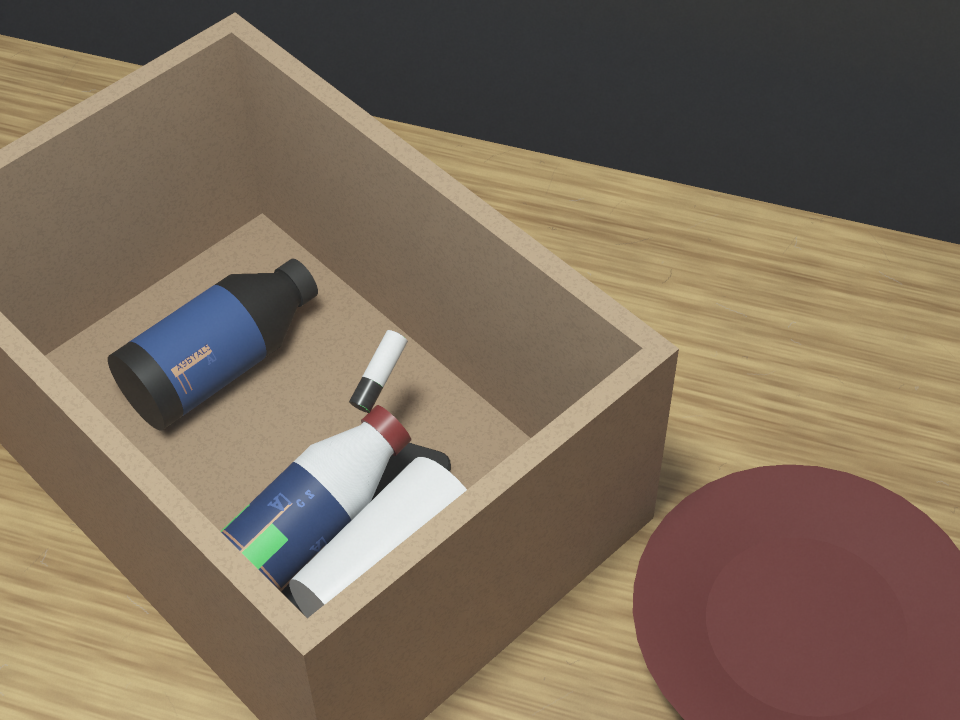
Q: Tell me the distance between the bottle at pixel [209, 341] and the battery at pixel [378, 371].
A: 4.8 inches B: 8.3 inches C: 2.8 inches
A: A: 4.8 inches
Q: Does the bottle at pixel [209, 341] measure wider than 1 inch across?
A: No B: Yes
A: B: Yes
Q: Find the distance between the battery and the camera.
A: 12.6 inches B: 21.6 inches C: 37.0 inches D: 63.4 inches
A: C: 37.0 inches
Q: how big is the bottle at pixel [209, 341] lengthwise
A: 12.0 inches B: 5.7 inches
A: B: 5.7 inches
